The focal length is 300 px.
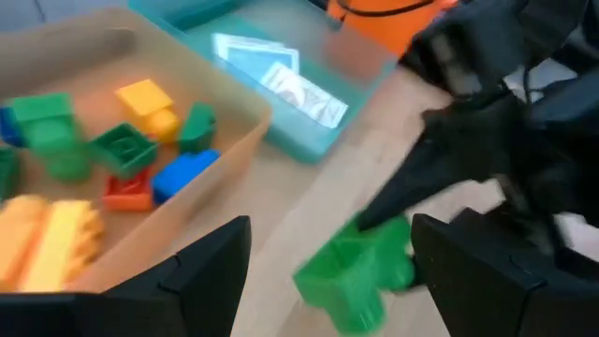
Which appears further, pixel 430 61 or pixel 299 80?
pixel 299 80

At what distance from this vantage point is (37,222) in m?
0.185

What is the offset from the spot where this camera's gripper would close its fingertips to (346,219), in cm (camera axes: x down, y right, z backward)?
(2.7, 3.3, -18.3)

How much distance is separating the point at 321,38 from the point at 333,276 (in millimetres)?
347

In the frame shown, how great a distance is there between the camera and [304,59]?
0.422 m

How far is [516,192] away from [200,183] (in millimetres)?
188

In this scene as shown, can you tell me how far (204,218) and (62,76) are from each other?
0.623 ft

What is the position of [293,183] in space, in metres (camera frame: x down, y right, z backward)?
(0.011, -0.008, -0.299)

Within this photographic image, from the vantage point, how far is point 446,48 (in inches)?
5.64

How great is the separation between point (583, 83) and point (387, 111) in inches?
10.57

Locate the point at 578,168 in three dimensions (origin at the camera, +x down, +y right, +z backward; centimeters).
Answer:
(-0.2, 12.6, -13.6)

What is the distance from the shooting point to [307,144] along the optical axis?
0.288 m

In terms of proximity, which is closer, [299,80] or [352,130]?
[299,80]

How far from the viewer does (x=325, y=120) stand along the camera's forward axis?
1.026ft

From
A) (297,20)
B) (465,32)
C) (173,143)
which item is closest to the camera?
(465,32)

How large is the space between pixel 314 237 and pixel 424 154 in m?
0.140

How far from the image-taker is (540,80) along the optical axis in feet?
1.934

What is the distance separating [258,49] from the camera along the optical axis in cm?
33.6

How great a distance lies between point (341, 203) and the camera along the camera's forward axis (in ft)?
0.987

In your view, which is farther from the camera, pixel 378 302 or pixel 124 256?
pixel 124 256

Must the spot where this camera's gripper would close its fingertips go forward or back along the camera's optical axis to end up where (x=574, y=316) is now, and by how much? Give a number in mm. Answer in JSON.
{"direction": "back", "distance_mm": 60}

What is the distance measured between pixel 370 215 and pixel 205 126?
17.2 centimetres

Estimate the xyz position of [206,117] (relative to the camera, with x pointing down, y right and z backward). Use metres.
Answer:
(-0.049, -0.086, -0.271)

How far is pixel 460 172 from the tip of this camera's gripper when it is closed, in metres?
0.080

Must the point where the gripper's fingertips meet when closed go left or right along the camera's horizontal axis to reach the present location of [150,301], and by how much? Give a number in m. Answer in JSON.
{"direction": "left", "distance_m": 0.035}

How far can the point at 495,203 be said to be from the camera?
1.205 ft

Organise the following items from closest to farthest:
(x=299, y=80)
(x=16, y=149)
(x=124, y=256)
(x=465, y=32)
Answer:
(x=465, y=32) < (x=124, y=256) < (x=16, y=149) < (x=299, y=80)
